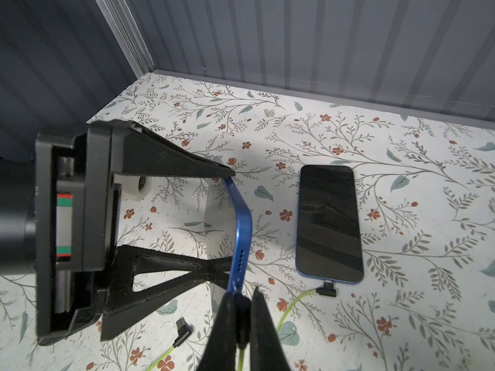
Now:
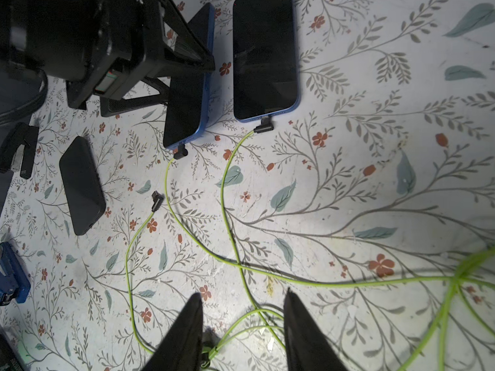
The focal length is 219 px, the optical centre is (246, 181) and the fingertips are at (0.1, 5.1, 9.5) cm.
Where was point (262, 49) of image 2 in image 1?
[326, 216]
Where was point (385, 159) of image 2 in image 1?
out of view
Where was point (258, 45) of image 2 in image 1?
[323, 211]
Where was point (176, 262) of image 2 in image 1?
out of view
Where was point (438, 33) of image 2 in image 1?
[475, 267]
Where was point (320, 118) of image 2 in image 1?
[383, 303]
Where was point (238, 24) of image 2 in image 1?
[305, 186]
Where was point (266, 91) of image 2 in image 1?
[331, 255]
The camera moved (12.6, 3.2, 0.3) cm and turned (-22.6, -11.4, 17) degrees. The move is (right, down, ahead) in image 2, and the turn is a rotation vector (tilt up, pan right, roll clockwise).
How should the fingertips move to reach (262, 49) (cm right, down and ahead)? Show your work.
In image 1: (326, 216)
Lens distortion: small
Corrected for the turn = (326, 216) rotated by (22.6, 11.4, -17) degrees = (379, 92)
Disparity in x = 379 − 262 = 117 px
Pixels from centre = 379 − 246 = 133 px
Depth = (focal length × move right − pixels from centre × move ahead) / disparity = (219 × 12.6 − 133 × 0.3) / 117 = (2759.4 − 39.9) / 117 = 2719.5 / 117 = 23.2 cm
Right of the camera ≈ 1.7 cm
Down from the camera ≈ -13.1 cm
Offset = (right, down, depth) − fingertips = (1.7, -13.1, 23.2) − (0.1, 5.1, 9.5) = (1.6, -18.2, 13.7) cm
Would the fingertips close on that exact spot? no
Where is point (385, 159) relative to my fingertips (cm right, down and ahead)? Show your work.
In image 1: out of view, so can't triangulate
Depth ≈ 17.3 cm
Right of the camera = (x − centre x) × depth / focal length = (385 − 246) × 17.3 / 219 = 11.0 cm
Down from the camera = (y − centre y) × depth / focal length = (159 − 181) × 17.3 / 219 = -1.7 cm
Offset = (right, down, depth) − fingertips = (11.0, -1.7, 17.3) − (0.1, 5.1, 9.5) = (10.9, -6.8, 7.8) cm
Would the fingertips close on that exact spot? no
